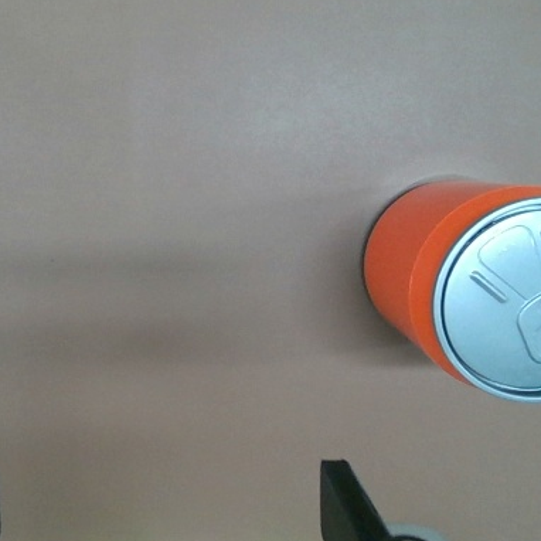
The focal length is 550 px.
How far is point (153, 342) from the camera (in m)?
0.666
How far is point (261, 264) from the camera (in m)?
0.639
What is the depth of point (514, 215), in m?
0.416
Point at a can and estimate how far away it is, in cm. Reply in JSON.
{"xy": [514, 282], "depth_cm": 42.1}
